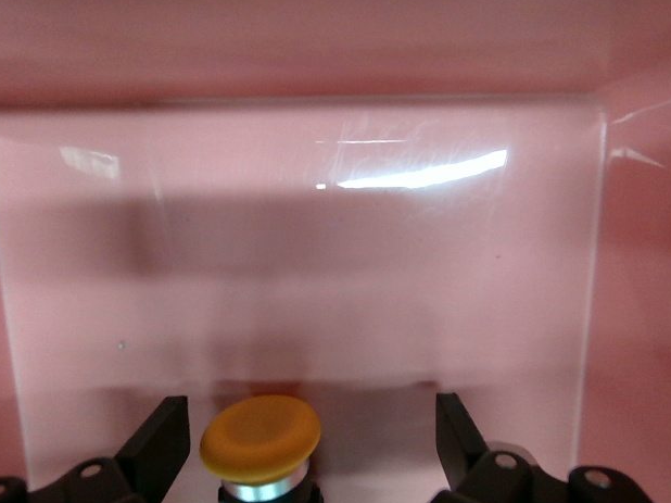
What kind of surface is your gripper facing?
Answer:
Smooth, shiny pink surface
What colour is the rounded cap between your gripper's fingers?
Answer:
Orange-yellow
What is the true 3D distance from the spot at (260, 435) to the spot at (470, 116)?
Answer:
126 millimetres
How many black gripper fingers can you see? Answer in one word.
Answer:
Two
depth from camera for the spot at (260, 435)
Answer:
139 millimetres
